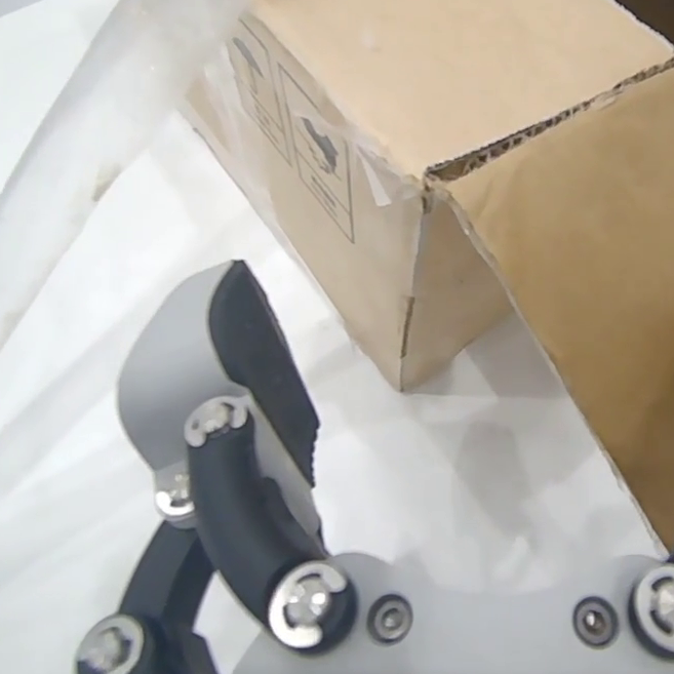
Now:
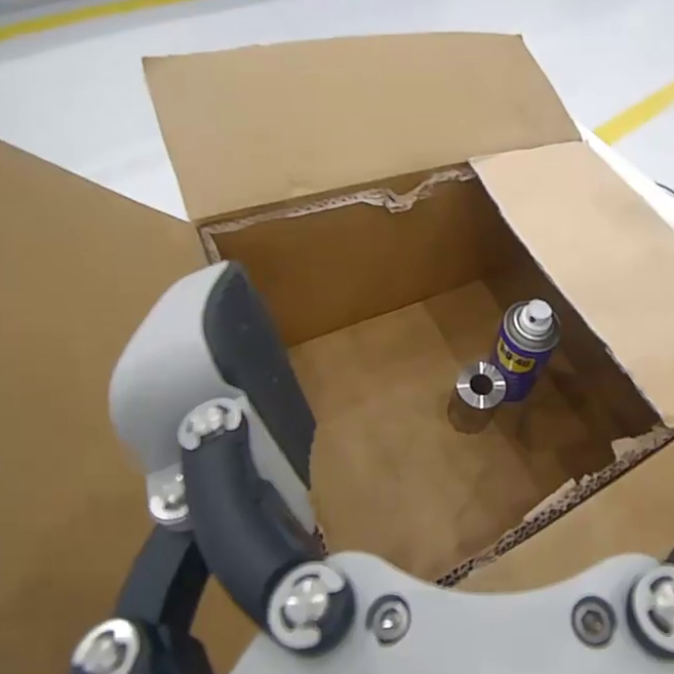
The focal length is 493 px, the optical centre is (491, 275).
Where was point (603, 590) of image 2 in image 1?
on the gripper
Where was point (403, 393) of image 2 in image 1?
hidden
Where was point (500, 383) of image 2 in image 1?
hidden
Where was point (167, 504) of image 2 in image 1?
on the gripper
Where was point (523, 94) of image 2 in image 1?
out of view
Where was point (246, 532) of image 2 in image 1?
on the gripper
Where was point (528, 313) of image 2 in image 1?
out of view
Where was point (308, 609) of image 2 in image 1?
on the gripper
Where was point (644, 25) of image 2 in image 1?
out of view
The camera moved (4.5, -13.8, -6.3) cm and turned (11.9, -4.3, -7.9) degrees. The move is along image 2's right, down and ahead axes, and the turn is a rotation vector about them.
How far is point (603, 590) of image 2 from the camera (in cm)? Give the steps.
Same point in image 1: it moves with the camera, so can't triangulate
Depth by eye ≈ 5.8 cm
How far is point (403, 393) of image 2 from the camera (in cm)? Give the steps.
Same point in image 1: hidden, so can't triangulate
Depth by eye ≈ 40.6 cm
